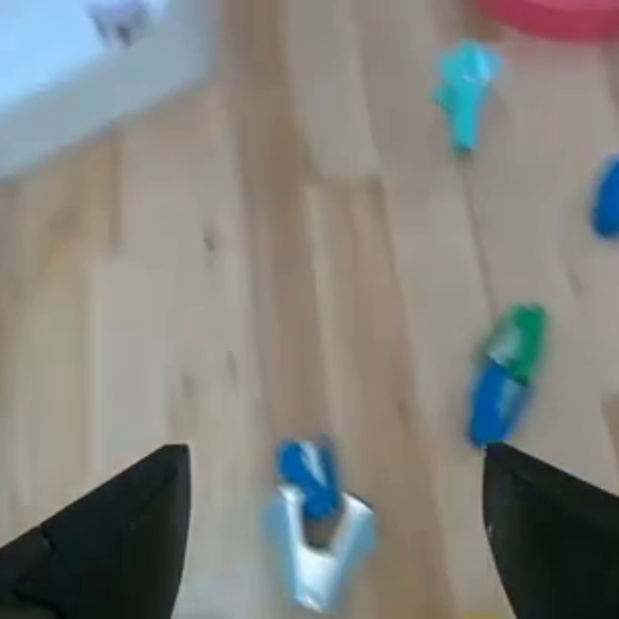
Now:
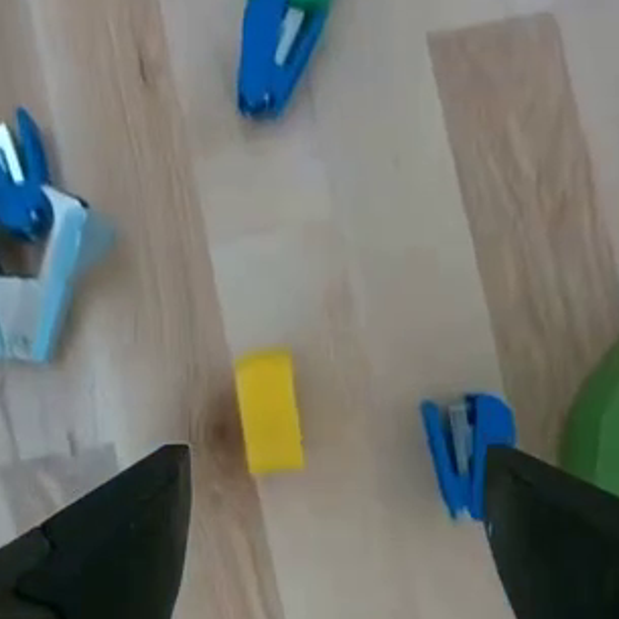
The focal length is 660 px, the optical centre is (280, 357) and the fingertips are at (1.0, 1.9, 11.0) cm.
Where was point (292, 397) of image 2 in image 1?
out of view
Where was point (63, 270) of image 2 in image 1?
[351, 552]
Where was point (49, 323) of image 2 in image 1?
[337, 587]
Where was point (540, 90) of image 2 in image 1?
out of view
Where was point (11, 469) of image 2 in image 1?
out of view
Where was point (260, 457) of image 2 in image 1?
out of view
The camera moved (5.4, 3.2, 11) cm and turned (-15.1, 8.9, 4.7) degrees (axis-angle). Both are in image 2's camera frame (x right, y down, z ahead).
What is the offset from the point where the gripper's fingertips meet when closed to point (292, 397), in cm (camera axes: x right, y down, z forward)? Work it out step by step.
Match in image 1: out of view, so can't triangulate
Estimated depth ≈ 19.5 cm
Right of the camera = (x − centre x) × depth ÷ focal length = (292 − 280) × 19.5 ÷ 660 = 0.4 cm
Down from the camera = (y − centre y) × depth ÷ focal length = (397 − 357) × 19.5 ÷ 660 = 1.2 cm
Offset = (right, down, depth) − fingertips = (0.4, 1.2, 19.5) − (1.0, 1.9, 11.0) = (-0.6, -0.7, 8.5) cm
Between the fingers? no
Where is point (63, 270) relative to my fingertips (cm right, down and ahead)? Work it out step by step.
Match in image 1: (351, 552)
Lens distortion: small
Without the rotation = (351, 552) rotated by (15.1, -8.9, -4.7) degrees = (255, 370)
Shift in x = 255 − 63 = 192 px
Pixels from centre = 255 − 280 = -25 px
Depth = (focal length × move right − pixels from centre × move ahead) ÷ shift = (660 × 5.4 − (-25) × 11) ÷ 192 = (3564 − (-275)) ÷ 192 = 3839 ÷ 192 = 20.0 cm
Right of the camera = (x − centre x) × depth ÷ focal length = (63 − 280) × 20.0 ÷ 660 = -6.6 cm
Down from the camera = (y − centre y) × depth ÷ focal length = (270 − 357) × 20.0 ÷ 660 = -2.6 cm
Offset = (right, down, depth) − fingertips = (-6.6, -2.6, 20.0) − (1.0, 1.9, 11.0) = (-7.6, -4.5, 9.0) cm
Between the fingers? no
